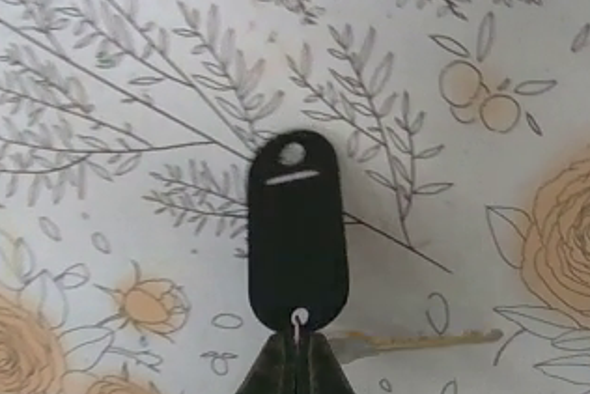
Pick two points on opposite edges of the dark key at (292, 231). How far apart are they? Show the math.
Physical size ≈ 2.2 cm
Edges: (247, 231), (344, 231)
Size in pixels = 344 − 247 = 97 px
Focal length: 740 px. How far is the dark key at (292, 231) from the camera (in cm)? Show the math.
Depth = focal length × physical size ÷ size in pixels = 740 × 2.2 ÷ 97 = 16.8 cm
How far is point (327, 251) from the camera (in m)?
0.158
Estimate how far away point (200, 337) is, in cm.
19.8
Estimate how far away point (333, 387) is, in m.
0.110
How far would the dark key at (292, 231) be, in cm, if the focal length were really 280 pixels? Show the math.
Depth = focal length × physical size ÷ size in pixels = 280 × 2.2 ÷ 97 = 6.4 cm
